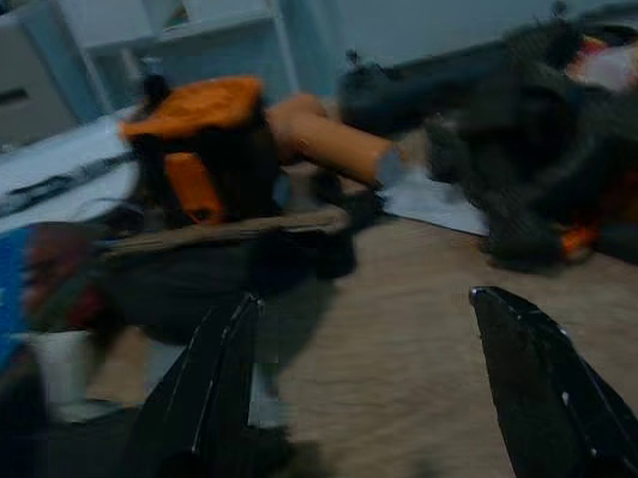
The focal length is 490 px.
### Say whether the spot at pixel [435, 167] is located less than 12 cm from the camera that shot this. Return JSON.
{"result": false}

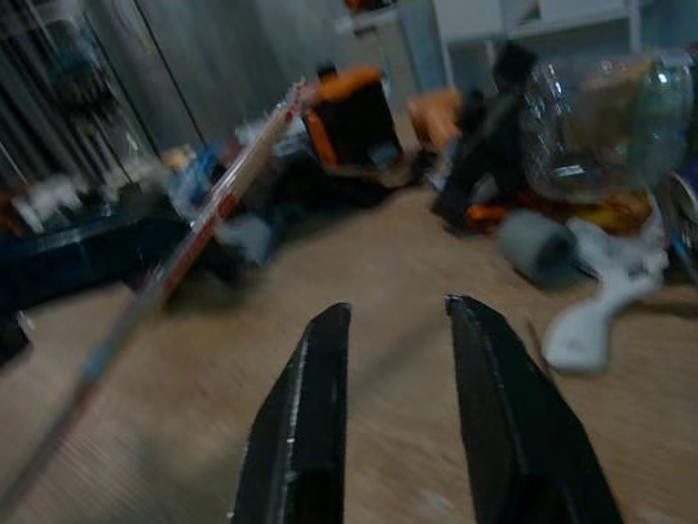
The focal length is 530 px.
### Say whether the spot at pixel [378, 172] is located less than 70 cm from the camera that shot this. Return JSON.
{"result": true}

